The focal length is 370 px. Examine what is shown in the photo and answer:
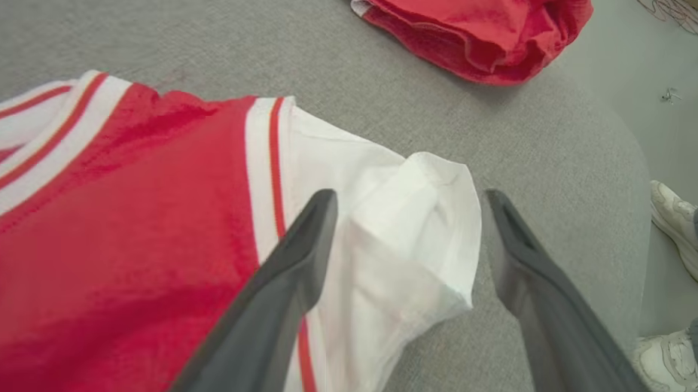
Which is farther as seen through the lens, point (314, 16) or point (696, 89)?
point (696, 89)

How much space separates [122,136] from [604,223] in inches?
10.74

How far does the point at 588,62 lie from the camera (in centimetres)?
111.0

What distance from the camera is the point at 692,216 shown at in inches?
28.19

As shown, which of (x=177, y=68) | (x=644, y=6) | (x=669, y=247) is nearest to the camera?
(x=177, y=68)

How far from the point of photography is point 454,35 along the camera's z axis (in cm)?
23.2

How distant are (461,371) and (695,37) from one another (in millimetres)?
2472

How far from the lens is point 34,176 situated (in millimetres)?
140

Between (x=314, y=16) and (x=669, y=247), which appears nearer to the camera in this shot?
(x=314, y=16)

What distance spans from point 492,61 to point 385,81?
69mm

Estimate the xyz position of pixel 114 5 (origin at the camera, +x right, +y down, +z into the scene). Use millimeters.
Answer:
(-121, -98, 198)

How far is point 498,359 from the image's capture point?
165 millimetres

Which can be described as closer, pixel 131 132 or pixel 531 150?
pixel 131 132

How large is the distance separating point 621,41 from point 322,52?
1.600 meters

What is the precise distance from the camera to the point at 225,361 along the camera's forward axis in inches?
2.55

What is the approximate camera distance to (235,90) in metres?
0.197

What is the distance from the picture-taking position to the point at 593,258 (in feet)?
0.689

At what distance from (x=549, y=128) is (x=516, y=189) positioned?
81 millimetres

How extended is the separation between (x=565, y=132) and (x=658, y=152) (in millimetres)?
1006

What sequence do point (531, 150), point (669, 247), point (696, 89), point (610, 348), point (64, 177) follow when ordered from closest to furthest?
point (610, 348)
point (64, 177)
point (531, 150)
point (669, 247)
point (696, 89)

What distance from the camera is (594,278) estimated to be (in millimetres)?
202

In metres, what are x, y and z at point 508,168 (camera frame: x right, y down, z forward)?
(0.102, -0.017, 0.225)

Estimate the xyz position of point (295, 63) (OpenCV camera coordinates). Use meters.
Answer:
(-0.031, -0.077, 0.218)
